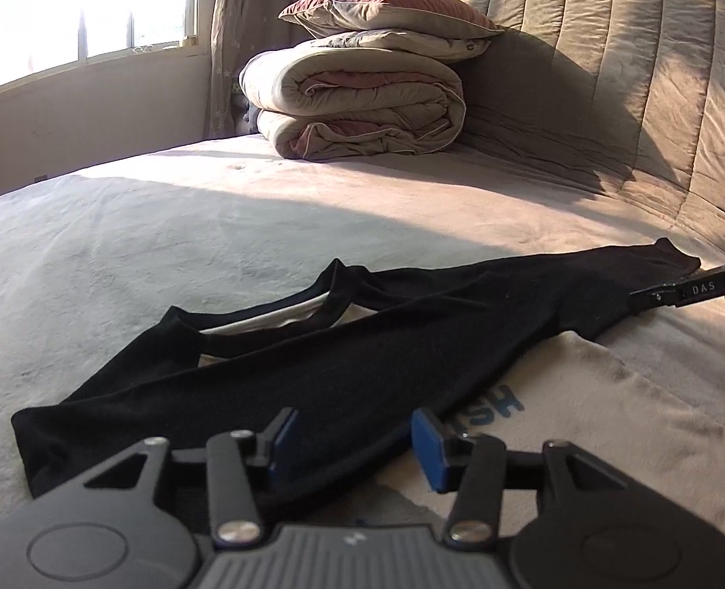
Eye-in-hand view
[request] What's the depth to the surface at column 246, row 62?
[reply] Estimated at 188.4 cm.
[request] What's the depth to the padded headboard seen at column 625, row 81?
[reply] Estimated at 66.0 cm.
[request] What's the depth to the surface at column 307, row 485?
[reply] Estimated at 16.9 cm.
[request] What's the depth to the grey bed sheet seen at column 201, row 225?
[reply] Estimated at 50.3 cm.
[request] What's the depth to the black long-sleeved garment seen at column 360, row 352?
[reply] Estimated at 26.2 cm.
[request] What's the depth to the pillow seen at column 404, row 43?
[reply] Estimated at 84.2 cm.
